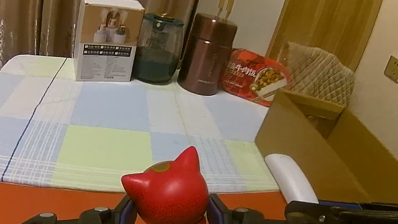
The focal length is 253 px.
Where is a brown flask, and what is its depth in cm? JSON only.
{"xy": [210, 51], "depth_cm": 57.0}
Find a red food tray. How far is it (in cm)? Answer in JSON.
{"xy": [257, 75], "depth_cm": 64.8}
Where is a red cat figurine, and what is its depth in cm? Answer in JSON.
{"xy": [173, 203], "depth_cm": 12.8}
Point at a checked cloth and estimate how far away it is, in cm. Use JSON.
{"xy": [112, 122], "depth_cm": 44.8}
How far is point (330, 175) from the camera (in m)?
0.291
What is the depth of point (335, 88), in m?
0.801
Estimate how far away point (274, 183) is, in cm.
41.8
